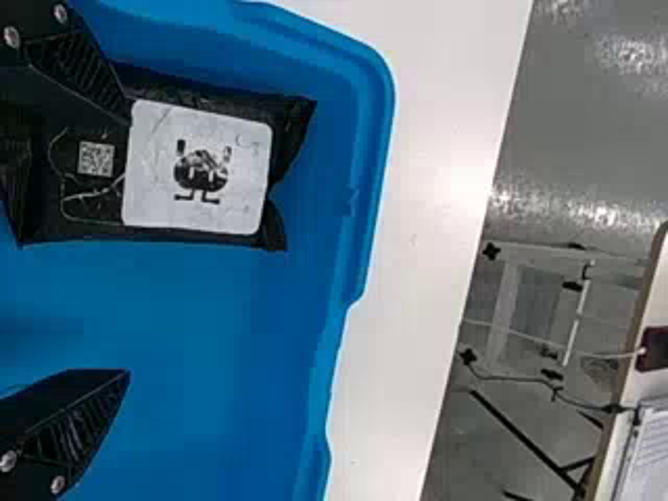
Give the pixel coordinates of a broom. This photo doesn't show any broom.
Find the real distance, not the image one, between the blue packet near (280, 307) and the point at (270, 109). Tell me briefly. No blue packet in view, so I can't say.
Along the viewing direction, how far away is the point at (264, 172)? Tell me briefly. Looking through the camera, the point at (264, 172) is about 9 inches away.
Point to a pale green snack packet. I'd need a view that shows the pale green snack packet, and this one doesn't.
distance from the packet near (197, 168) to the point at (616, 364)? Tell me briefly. The distance from the packet near (197, 168) to the point at (616, 364) is 54 inches.
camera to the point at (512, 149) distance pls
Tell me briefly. From the lens, the point at (512, 149) is about 66 inches away.
